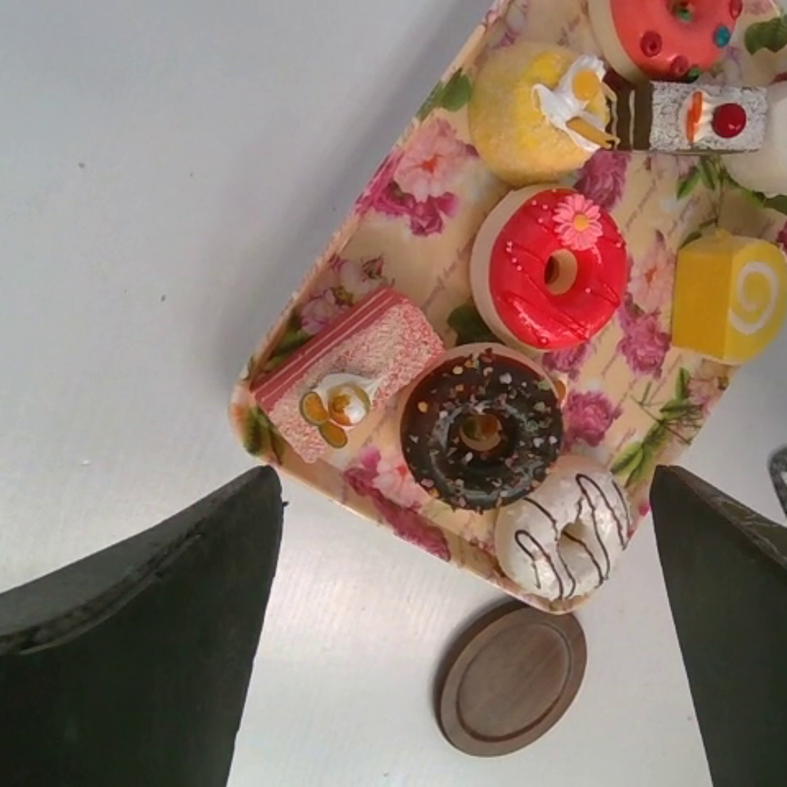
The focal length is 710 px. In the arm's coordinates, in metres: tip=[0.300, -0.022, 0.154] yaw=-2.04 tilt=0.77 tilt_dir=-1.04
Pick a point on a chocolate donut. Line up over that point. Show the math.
Chocolate donut: at (484, 430)
Going straight down, the gripper lands at: (324, 380)
Gap right in the picture ≈ 0.068 m
Gap up in the picture ≈ -0.032 m
Picture right, in the arm's axes = (cos(yaw), sin(yaw)) = (cos(-2.04), sin(-2.04)) = (-0.452, -0.892)
Picture up, in the arm's axes = (-sin(yaw), cos(yaw)) = (0.892, -0.452)
Move = gap right * picture right + gap up * picture up = 0.068 * (-0.452, -0.892) + (-0.032) * (0.892, -0.452) = (-0.059, -0.046) m
Target = tip + move = (0.300, -0.022) + (-0.059, -0.046) = (0.241, -0.068) m
Distance to move = sqrt((-0.059)^2 + (-0.046)^2) = 0.075 m
Lined up already (within 0.02 m)? 0.075 >= 0.02, so no
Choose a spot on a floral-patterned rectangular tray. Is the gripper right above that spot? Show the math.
Floral-patterned rectangular tray: at (407, 181)
Going straight down, the gripper lands at: (324, 380)
Gap right in the picture ≈ 0.047 m
Gap up in the picture ≈ 0.067 m
Picture right, in the arm's axes = (cos(yaw), sin(yaw)) = (cos(-2.04), sin(-2.04)) = (-0.452, -0.892)
Picture up, in the arm's axes = (-sin(yaw), cos(yaw)) = (0.892, -0.452)
Move = gap right * picture right + gap up * picture up = 0.047 * (-0.452, -0.892) + 0.067 * (0.892, -0.452) = (0.039, -0.072) m
Target = tip + move = (0.300, -0.022) + (0.039, -0.072) = (0.339, -0.094) m
Distance to move = sqrt(0.039^2 + (-0.072)^2) = 0.082 m
Lined up (within 0.02 m)? 0.082 >= 0.02, so no
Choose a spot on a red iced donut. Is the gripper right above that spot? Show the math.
Red iced donut: at (550, 266)
Going straight down, the gripper lands at: (324, 380)
Gap right in the picture ≈ 0.107 m
Gap up in the picture ≈ 0.032 m
Picture right, in the arm's axes = (cos(yaw), sin(yaw)) = (cos(-2.04), sin(-2.04)) = (-0.452, -0.892)
Picture up, in the arm's axes = (-sin(yaw), cos(yaw)) = (0.892, -0.452)
Move = gap right * picture right + gap up * picture up = 0.107 * (-0.452, -0.892) + 0.032 * (0.892, -0.452) = (-0.020, -0.110) m
Target = tip + move = (0.300, -0.022) + (-0.020, -0.110) = (0.280, -0.132) m
Distance to move = sqrt((-0.020)^2 + (-0.110)^2) = 0.112 m
Lined up (within 0.02 m)? 0.112 >= 0.02, so no
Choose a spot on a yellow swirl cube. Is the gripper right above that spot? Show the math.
Yellow swirl cube: at (732, 295)
Going straight down, the gripper lands at: (324, 380)
Gap right in the picture ≈ 0.192 m
Gap up in the picture ≈ 0.017 m
Picture right, in the arm's axes = (cos(yaw), sin(yaw)) = (cos(-2.04), sin(-2.04)) = (-0.452, -0.892)
Picture up, in the arm's axes = (-sin(yaw), cos(yaw)) = (0.892, -0.452)
Move = gap right * picture right + gap up * picture up = 0.192 * (-0.452, -0.892) + 0.017 * (0.892, -0.452) = (-0.072, -0.179) m
Target = tip + move = (0.300, -0.022) + (-0.072, -0.179) = (0.228, -0.201) m
Distance to move = sqrt((-0.072)^2 + (-0.179)^2) = 0.193 m
Lined up (within 0.02 m)? 0.193 >= 0.02, so no
